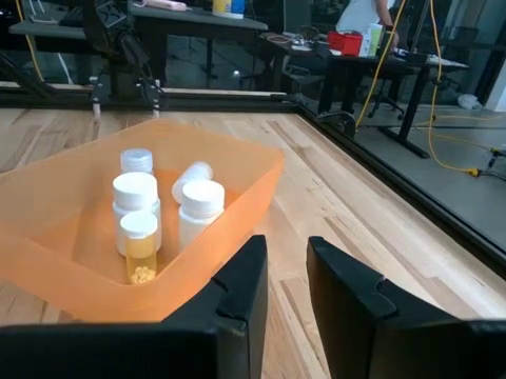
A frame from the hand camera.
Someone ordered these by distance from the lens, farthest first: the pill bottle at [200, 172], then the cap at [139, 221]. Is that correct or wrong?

Correct

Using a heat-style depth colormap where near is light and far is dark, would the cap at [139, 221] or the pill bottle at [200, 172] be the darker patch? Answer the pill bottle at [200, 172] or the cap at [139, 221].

The pill bottle

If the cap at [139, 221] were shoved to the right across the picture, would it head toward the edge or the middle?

The middle

